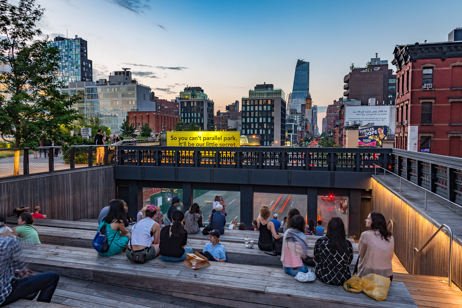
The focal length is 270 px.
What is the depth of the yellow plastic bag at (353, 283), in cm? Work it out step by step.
Endpoints: (354, 274), (354, 292)
True size ≈ 28.3 cm
Size in pixels = 292 - 274 = 18 px
Depth = focal length · true size / size in pixels = 270 · 28.3 / 18 = 424.5 cm
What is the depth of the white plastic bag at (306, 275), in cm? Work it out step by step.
Endpoints: (296, 279), (314, 273)
True size ≈ 31.3 cm
Size in pixels = √((314 - 296)² + (279 - 273)²) = 19 px
Depth = focal length · true size / size in pixels = 270 · 31.3 / 19 = 444.8 cm
